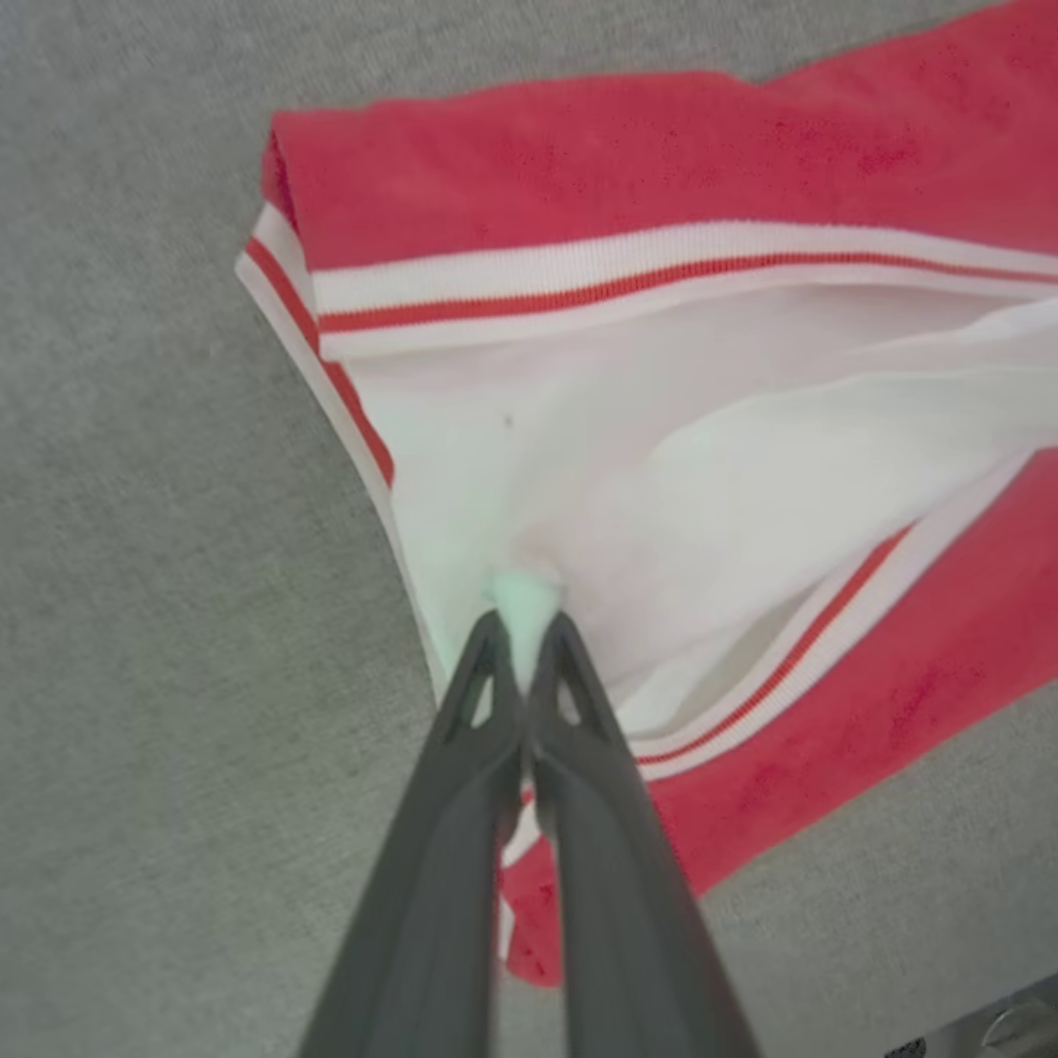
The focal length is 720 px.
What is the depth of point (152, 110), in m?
0.167
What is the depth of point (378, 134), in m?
0.152
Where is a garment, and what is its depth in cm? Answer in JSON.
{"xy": [954, 203], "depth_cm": 16.7}
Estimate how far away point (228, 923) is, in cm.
18.7
